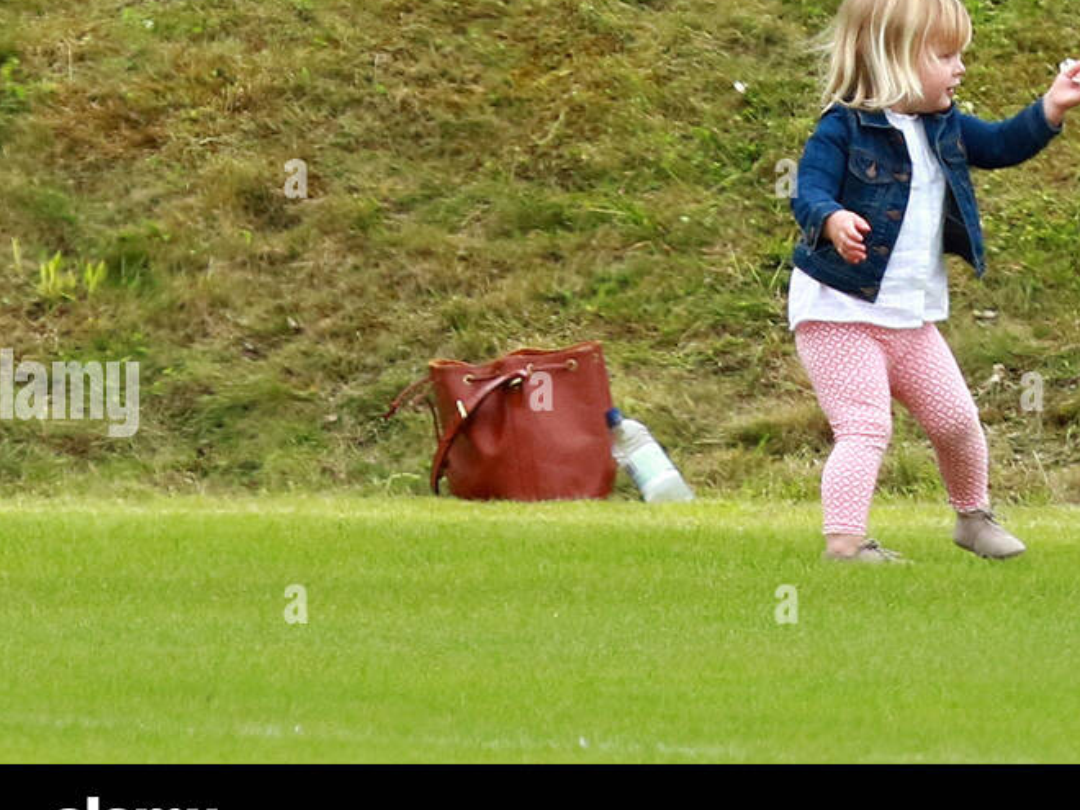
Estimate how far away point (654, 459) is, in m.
11.094
